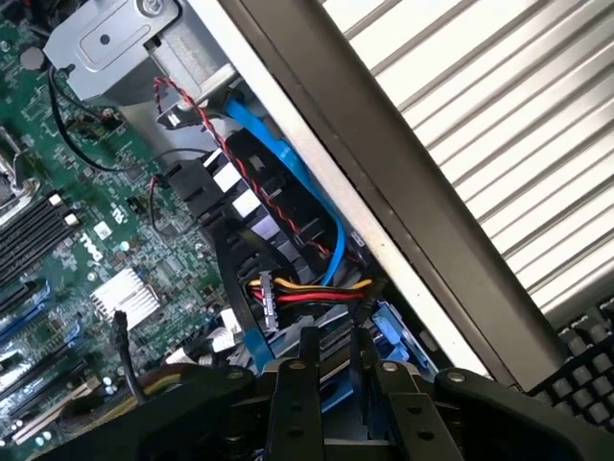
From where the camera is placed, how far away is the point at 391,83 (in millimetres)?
339

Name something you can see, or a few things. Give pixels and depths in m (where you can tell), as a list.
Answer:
- disk [333, 377]
- case wall [384, 192]: 0.167 m
- red-yellow-black power plug [269, 301]: 0.151 m

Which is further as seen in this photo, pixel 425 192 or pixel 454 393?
pixel 425 192

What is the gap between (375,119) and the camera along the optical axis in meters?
0.166

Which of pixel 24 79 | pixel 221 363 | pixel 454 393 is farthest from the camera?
pixel 24 79

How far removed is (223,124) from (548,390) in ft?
1.107

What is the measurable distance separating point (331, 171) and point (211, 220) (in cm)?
11.2

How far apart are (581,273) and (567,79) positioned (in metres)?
0.177

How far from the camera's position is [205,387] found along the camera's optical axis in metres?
0.095

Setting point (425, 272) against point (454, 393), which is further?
point (425, 272)

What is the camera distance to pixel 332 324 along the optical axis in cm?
20.5

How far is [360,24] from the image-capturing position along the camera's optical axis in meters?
0.334

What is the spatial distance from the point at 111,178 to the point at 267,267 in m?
0.178

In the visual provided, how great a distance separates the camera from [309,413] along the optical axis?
84mm

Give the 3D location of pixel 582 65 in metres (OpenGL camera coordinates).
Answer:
(0.246, 0.150, -0.333)

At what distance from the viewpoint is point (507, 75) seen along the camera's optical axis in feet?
1.103

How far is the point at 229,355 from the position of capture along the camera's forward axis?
0.268 metres

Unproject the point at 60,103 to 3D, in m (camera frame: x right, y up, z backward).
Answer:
(-0.212, 0.113, -0.321)
